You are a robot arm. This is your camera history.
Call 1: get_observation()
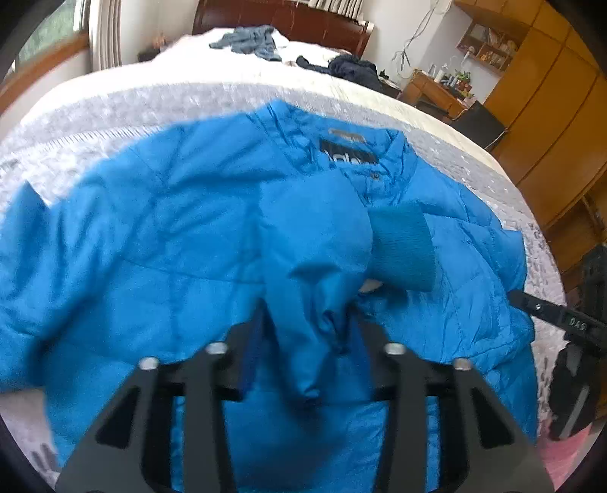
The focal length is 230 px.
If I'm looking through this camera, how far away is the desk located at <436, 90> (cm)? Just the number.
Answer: 173.6
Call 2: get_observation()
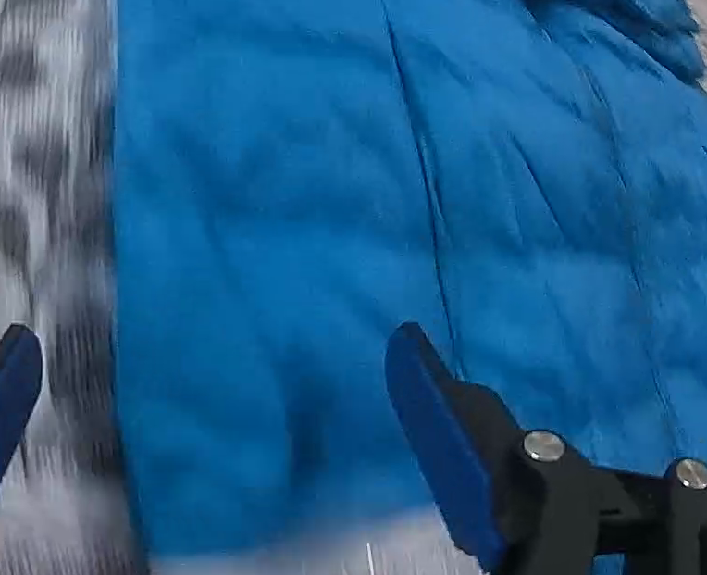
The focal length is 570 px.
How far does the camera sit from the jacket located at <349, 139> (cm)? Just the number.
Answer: 17.1
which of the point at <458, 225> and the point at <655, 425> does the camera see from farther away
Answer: point at <655, 425>
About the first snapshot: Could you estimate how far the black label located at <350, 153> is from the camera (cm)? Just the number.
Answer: 24.0
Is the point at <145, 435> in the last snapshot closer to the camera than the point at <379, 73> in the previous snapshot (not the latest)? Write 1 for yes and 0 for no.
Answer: 1
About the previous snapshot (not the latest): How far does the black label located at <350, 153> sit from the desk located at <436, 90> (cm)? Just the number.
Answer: 253.9
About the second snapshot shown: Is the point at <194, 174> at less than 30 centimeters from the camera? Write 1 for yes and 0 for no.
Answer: 1
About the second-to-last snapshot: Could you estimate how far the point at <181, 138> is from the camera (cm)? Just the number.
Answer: 17.4
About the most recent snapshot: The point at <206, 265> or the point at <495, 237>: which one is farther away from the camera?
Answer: point at <495, 237>
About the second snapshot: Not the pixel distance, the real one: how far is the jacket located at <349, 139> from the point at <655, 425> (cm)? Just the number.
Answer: 17.9
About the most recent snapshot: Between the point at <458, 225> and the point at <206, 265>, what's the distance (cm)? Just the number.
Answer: 8.6
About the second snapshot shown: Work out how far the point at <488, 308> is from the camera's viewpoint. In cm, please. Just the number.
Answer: 18.1
